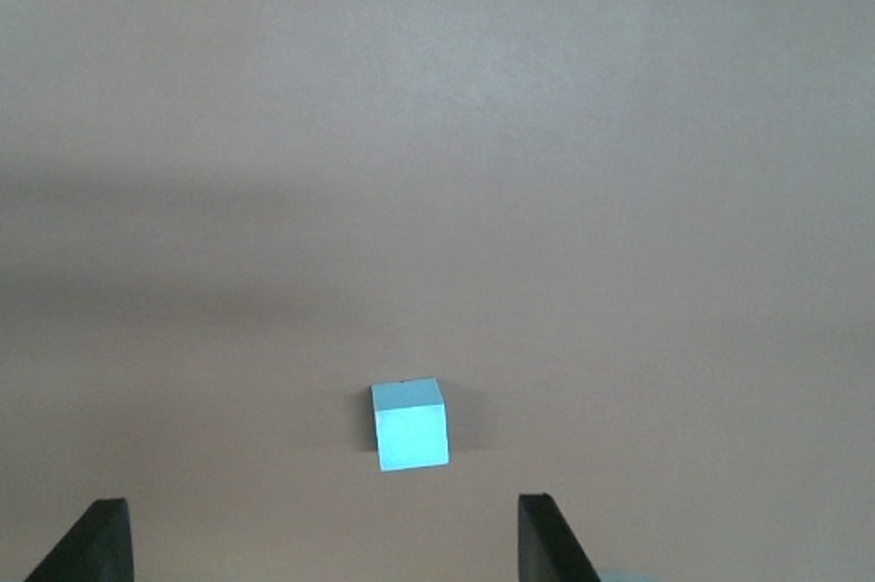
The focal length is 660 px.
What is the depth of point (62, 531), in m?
0.659
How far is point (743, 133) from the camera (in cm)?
58.1
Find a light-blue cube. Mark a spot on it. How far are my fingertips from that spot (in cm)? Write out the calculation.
Where the fingertips would meet: pixel (326, 504), depth ~ 16.4 cm
Light-blue cube: pixel (407, 424), depth ~ 58.3 cm
Ahead = object depth - fingertip depth = 58.3 - 16.4 = 41.9 cm
Right of the fingertips ~ 4.4 cm
Down from the fingertips ~ 8.2 cm
Straight-line distance = sqrt(ahead**2 + right**2 + down**2) = sqrt(41.9**2 + 4.4**2 + 8.2**2) = 42.9 cm
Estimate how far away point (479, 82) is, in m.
0.566
